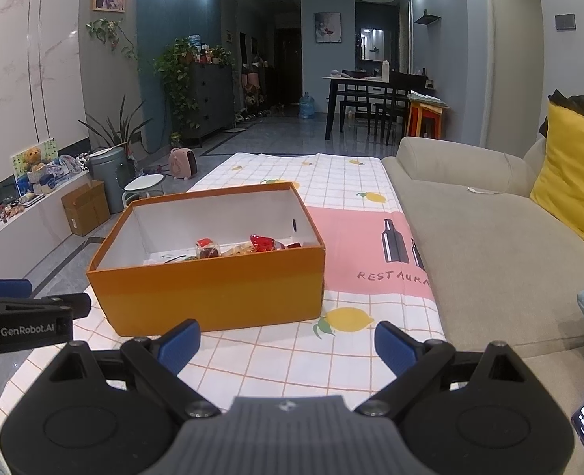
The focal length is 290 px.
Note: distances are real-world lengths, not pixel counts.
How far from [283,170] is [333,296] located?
1.999 ft

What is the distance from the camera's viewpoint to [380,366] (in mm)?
323

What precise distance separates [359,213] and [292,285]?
37.5 centimetres

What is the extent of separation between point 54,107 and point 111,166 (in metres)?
0.698

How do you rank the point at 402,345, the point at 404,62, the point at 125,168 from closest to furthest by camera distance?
the point at 402,345 < the point at 125,168 < the point at 404,62

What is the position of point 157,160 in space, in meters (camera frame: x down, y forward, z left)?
(-0.778, 2.667, 1.332)

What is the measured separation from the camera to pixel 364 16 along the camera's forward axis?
3998 mm

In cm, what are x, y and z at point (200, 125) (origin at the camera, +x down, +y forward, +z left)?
(-126.4, 304.9, 101.3)

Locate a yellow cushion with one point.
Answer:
[573, 173]

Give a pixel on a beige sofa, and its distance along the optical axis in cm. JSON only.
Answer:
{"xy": [490, 256], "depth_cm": 51.9}

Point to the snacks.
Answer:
[238,248]

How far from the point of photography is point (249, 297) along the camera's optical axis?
35.5 centimetres

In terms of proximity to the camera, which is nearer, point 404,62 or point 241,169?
point 241,169

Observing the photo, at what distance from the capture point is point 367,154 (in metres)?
2.811

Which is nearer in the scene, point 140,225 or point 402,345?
point 402,345

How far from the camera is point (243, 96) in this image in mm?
4818

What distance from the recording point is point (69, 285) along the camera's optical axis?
1.060 meters

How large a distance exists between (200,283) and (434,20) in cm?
367.9

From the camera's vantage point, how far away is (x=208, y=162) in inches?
101.11

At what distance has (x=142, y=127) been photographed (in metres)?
2.478
